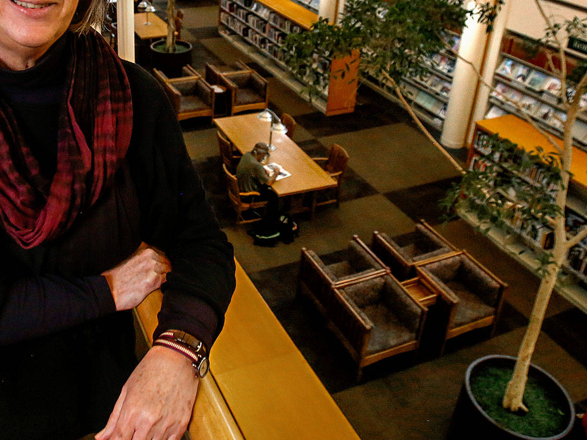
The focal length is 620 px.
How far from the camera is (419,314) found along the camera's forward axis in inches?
220

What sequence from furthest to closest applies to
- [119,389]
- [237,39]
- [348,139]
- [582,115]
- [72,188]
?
1. [237,39]
2. [348,139]
3. [582,115]
4. [119,389]
5. [72,188]

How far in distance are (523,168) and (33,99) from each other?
323cm

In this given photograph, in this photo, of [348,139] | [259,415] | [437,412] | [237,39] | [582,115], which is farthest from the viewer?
[237,39]

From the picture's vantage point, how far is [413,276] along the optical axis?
6199mm

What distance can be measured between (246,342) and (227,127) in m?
7.12

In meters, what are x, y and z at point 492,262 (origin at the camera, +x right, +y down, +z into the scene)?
(2.25, 0.46, 7.28)

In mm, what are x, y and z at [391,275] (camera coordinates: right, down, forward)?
(908, 502, 5957)

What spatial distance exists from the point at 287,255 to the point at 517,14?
438 centimetres

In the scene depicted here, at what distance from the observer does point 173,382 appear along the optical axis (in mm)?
1043

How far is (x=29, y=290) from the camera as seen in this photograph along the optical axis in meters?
1.23

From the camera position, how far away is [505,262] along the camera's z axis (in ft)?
24.0

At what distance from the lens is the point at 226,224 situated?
24.2 ft

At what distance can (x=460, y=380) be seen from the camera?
575cm

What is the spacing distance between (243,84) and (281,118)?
1.31 metres

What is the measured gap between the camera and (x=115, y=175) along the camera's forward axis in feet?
4.34

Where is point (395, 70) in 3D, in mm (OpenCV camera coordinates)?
(719, -1065, 4384)

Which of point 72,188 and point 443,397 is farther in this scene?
point 443,397

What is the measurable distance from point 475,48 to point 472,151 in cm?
181

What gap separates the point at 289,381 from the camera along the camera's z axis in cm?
120

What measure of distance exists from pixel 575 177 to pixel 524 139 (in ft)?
3.03

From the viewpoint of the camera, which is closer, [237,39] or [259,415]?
[259,415]

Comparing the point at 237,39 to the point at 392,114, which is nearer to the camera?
the point at 392,114
